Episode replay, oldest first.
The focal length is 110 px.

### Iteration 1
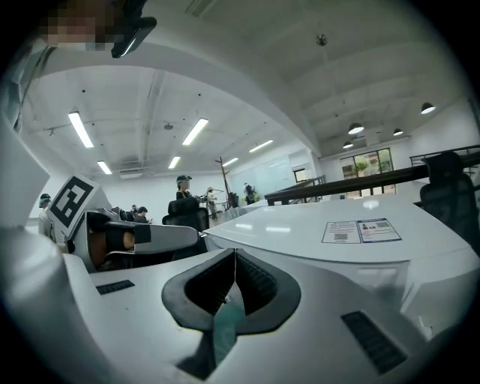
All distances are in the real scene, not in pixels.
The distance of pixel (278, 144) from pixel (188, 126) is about 12.0 ft.

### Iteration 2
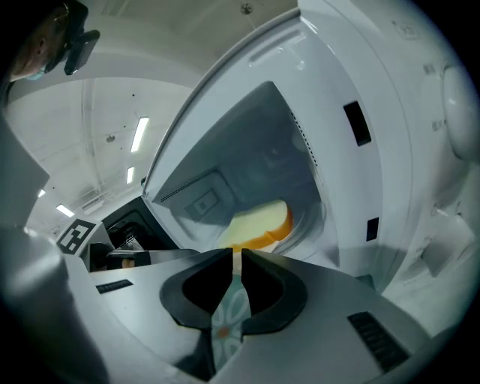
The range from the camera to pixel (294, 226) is 0.6 ft.
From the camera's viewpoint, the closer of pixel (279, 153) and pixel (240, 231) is pixel (240, 231).
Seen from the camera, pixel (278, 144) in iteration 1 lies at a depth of 15.1 ft.
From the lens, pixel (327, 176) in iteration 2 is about 0.2 ft away.
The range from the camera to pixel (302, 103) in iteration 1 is 8.1 ft.
